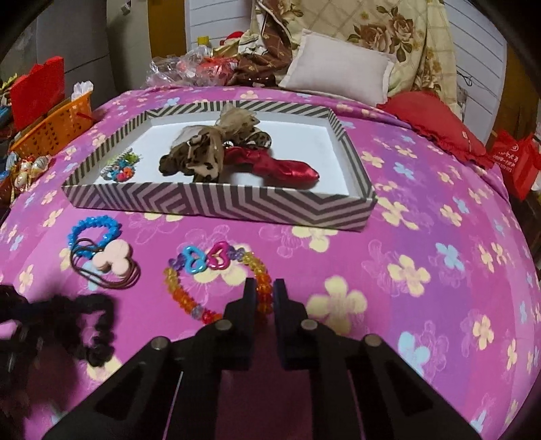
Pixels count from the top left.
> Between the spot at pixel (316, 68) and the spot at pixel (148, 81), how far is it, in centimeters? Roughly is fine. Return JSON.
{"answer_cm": 69}
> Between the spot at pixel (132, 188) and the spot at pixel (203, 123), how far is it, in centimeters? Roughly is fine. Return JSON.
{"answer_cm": 22}
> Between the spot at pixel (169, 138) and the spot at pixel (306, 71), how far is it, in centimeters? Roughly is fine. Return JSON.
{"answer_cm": 64}
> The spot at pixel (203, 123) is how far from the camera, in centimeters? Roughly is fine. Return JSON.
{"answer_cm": 31}
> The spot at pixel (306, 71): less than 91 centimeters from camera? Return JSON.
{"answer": true}
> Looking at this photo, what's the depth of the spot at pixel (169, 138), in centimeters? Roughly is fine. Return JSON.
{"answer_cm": 27}
